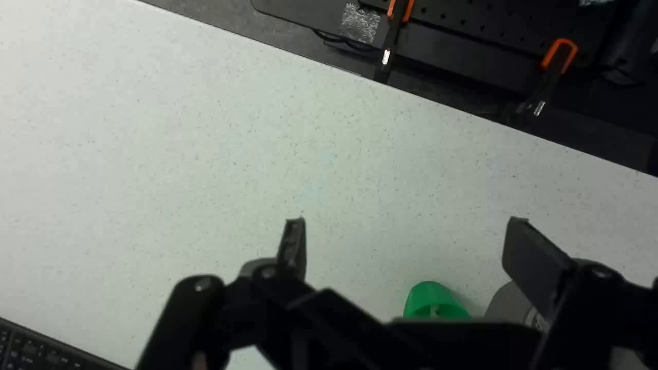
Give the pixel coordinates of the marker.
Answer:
(435, 311)

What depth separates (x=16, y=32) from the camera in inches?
18.48

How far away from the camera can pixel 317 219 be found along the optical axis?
469 millimetres

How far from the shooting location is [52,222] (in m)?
0.518

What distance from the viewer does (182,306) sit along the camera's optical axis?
100 millimetres

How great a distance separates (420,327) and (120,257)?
526 millimetres

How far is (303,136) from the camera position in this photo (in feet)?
1.479

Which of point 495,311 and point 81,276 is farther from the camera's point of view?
point 81,276

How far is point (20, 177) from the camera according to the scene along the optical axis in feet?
1.672

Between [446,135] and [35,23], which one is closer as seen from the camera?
[446,135]

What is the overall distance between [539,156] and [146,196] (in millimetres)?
481

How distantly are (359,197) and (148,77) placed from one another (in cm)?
29.4

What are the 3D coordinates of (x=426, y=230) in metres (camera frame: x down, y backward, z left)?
(0.053, -0.454, -0.116)

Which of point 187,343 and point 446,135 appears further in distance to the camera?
point 446,135

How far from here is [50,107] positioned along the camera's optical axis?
48.3 centimetres

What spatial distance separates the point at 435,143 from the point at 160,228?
1.207ft

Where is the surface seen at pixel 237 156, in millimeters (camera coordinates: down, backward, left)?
(-37, -465, 115)

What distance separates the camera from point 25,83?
481 mm
